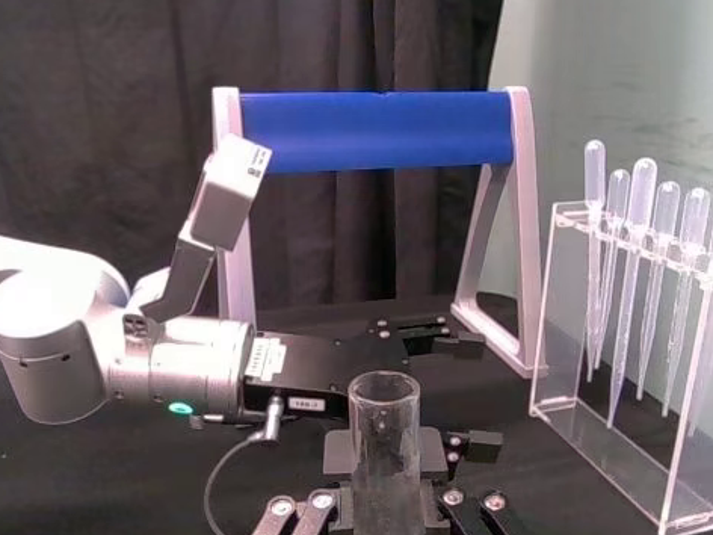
The spot at pixel <313, 3> appears at a camera distance of 980 mm.
The spot at pixel <41, 225> appears at a camera distance of 1108 mm.
The spot at pixel <620, 334> appears at a camera distance of 449 mm.
The spot at pixel <89, 170> appears at a camera distance of 1084 mm.
The spot at pixel <197, 472> appears at a camera distance of 445 mm.
